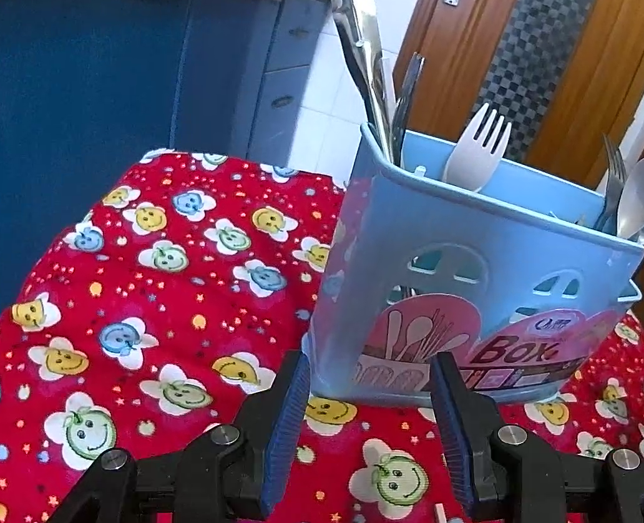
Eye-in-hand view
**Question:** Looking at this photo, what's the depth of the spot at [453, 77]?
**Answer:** roughly 113.8 centimeters

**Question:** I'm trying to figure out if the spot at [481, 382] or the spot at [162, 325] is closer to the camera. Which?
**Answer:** the spot at [481, 382]

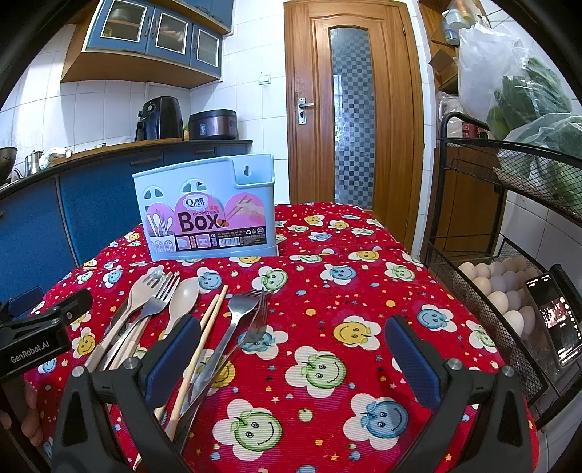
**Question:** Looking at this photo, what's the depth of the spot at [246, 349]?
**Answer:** roughly 15.4 centimeters

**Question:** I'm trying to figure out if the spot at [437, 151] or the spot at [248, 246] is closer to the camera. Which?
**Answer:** the spot at [248, 246]

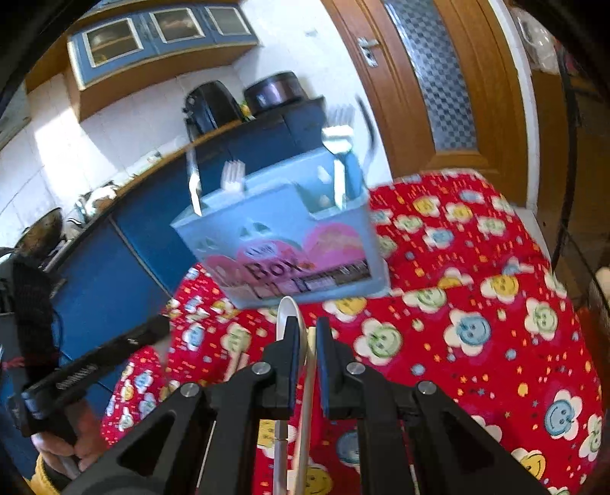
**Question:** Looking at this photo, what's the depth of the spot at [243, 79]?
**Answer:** roughly 120.4 centimeters

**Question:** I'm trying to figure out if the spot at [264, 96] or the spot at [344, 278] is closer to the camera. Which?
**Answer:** the spot at [344, 278]

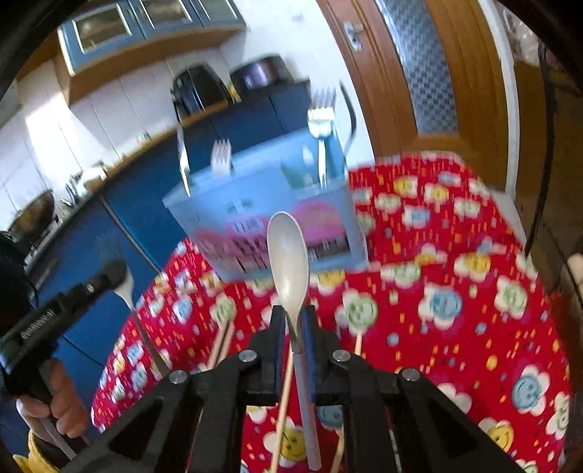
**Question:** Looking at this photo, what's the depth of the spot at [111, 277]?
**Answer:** roughly 14.5 centimeters

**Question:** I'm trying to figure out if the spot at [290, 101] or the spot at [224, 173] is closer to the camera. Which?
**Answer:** the spot at [224, 173]

